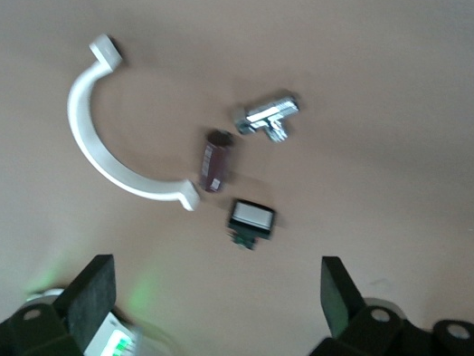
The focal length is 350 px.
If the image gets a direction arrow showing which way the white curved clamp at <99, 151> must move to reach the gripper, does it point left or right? right
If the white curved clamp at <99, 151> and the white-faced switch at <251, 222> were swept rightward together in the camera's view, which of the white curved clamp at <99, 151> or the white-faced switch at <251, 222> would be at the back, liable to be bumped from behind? the white curved clamp
